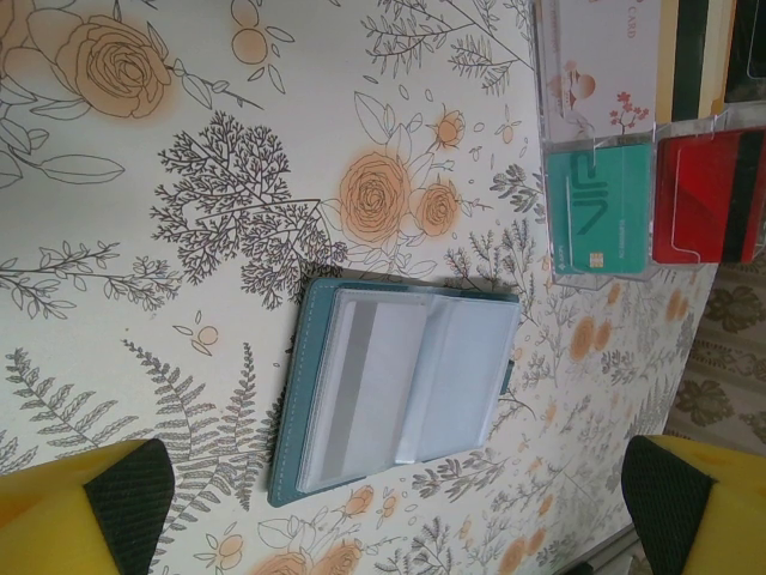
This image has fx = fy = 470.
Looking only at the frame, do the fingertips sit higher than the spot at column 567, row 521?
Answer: yes
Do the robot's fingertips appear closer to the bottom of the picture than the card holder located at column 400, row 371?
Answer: yes
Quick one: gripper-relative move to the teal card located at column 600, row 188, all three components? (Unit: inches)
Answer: 4.9 inches right; 0.2 inches up; 8.1 inches forward
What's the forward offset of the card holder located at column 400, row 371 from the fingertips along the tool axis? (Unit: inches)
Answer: approximately 4.8 inches
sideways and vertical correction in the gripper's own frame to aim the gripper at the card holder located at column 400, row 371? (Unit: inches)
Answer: 0.2 inches right; 2.6 inches down
